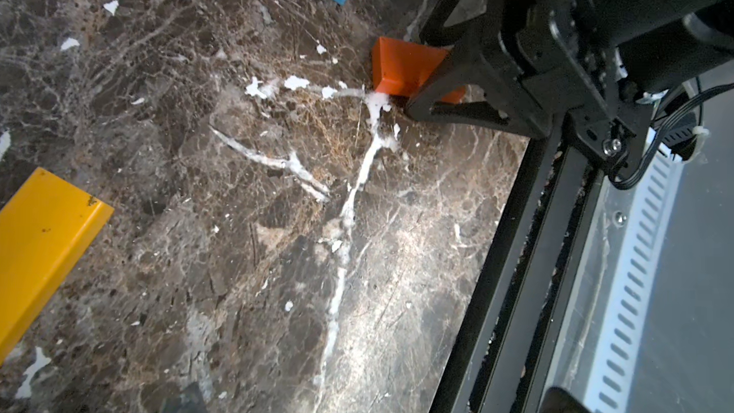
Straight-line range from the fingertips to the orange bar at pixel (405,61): 185 mm.
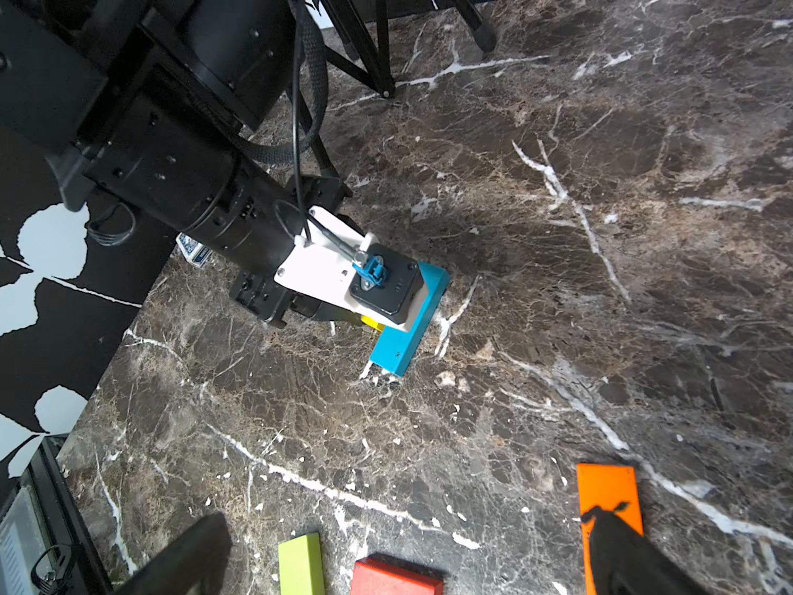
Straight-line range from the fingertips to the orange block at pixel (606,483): 156 mm.
